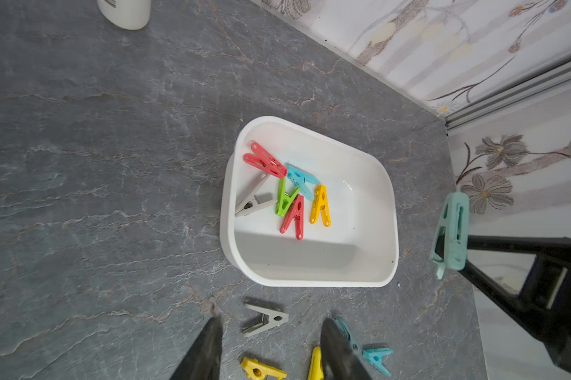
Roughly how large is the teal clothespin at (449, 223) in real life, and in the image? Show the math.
Actual size ≈ 5.6 cm
Endpoints: (447, 267), (452, 193)
Size in pixels = √((452 − 447)² + (267 − 193)²) = 74 px
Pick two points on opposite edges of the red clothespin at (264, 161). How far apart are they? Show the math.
Actual size ≈ 4.6 cm
Endpoints: (254, 154), (285, 176)
Size in pixels = √((285 − 254)² + (176 − 154)²) = 38 px
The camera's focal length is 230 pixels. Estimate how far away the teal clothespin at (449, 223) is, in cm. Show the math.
Depth = focal length × actual size ÷ size in pixels = 230 × 5.6 ÷ 74 = 17.4 cm
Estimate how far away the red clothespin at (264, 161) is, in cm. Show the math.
Depth = focal length × actual size ÷ size in pixels = 230 × 4.6 ÷ 38 = 27.8 cm
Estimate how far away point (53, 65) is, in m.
0.215
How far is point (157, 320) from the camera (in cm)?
21.7
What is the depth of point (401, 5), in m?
0.414
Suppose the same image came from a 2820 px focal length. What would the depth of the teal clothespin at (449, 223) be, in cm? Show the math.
Depth = focal length × actual size ÷ size in pixels = 2820 × 5.6 ÷ 74 = 213.4 cm
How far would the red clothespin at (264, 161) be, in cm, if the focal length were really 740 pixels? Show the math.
Depth = focal length × actual size ÷ size in pixels = 740 × 4.6 ÷ 38 = 89.6 cm
